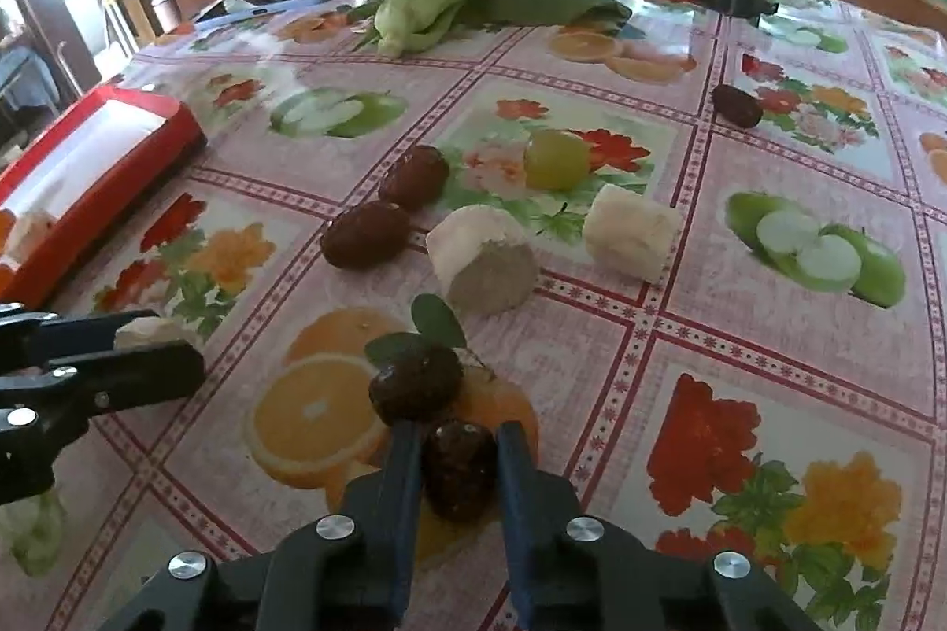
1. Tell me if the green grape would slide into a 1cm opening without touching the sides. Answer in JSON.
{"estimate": false}
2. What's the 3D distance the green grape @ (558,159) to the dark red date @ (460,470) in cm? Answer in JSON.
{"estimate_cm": 11.5}
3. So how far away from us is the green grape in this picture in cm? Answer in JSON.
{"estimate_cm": 16.8}
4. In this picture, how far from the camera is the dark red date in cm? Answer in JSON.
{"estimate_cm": 11.1}
